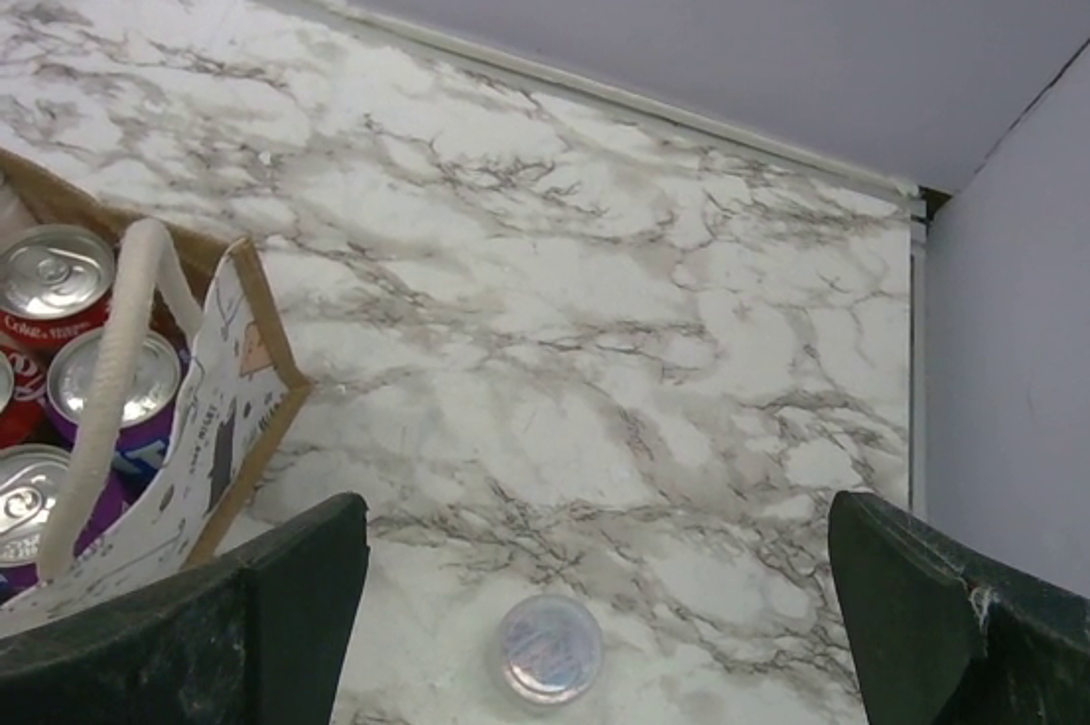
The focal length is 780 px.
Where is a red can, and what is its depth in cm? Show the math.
Location: (24, 381)
Endpoints: (22, 351), (22, 442)
Span in pixels = 442 - 351 = 91 px
Actual span ~ 4.3 cm
Distance from the camera = focal length * actual span / span in pixels = 780 * 4.3 / 91 = 36.9 cm
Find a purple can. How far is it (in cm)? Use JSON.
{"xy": [32, 469], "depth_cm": 33.1}
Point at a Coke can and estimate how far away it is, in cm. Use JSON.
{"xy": [54, 266], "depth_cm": 36.8}
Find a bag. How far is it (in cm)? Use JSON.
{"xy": [243, 391], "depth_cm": 40.6}
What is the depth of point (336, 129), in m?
0.58
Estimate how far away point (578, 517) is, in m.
0.50
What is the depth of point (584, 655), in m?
0.42
